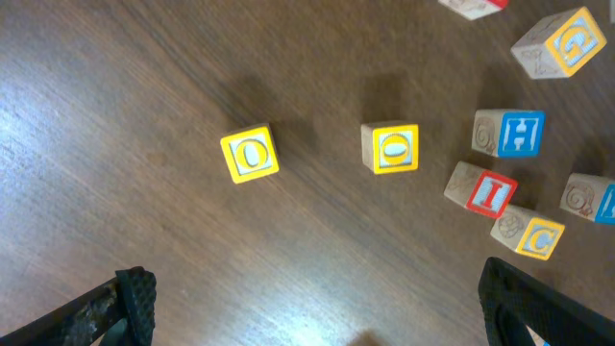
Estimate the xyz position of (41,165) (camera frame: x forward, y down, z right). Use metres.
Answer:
(0.218, -0.006, -0.188)

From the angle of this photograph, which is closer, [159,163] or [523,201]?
[159,163]

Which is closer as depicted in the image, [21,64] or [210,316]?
[21,64]

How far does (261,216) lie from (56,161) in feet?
0.49

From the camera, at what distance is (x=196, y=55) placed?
0.21 m

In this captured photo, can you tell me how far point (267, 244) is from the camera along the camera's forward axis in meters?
0.25

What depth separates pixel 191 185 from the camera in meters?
0.23

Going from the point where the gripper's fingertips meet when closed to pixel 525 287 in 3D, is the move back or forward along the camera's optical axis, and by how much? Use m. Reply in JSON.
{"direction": "back", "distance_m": 0.022}

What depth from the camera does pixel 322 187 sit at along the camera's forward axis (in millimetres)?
240

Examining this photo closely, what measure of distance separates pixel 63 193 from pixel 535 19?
36.4cm

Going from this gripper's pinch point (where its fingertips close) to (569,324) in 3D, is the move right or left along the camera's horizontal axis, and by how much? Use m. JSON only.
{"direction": "right", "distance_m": 0.053}

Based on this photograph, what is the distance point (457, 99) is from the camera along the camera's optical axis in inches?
9.14

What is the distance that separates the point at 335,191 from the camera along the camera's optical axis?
0.24m

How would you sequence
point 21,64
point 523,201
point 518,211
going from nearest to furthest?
point 21,64, point 518,211, point 523,201

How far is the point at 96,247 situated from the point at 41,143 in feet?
0.27

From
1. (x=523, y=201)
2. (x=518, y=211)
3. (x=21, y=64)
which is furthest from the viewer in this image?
(x=523, y=201)

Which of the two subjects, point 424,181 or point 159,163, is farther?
point 424,181

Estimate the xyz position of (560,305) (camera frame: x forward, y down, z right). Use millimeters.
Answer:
(64, 27, 53)

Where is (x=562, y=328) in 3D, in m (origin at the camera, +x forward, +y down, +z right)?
(0.062, 0.031, 0.051)

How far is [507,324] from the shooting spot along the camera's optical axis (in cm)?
8.0

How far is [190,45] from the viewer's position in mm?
208

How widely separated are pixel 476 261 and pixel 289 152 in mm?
187

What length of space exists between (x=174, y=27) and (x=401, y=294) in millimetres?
270

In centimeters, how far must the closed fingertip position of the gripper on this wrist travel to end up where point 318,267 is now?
16.7

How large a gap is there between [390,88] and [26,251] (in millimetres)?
297

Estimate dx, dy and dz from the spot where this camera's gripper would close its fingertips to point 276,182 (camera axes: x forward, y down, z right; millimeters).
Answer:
(140, -28, -23)

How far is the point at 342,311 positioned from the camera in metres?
0.27
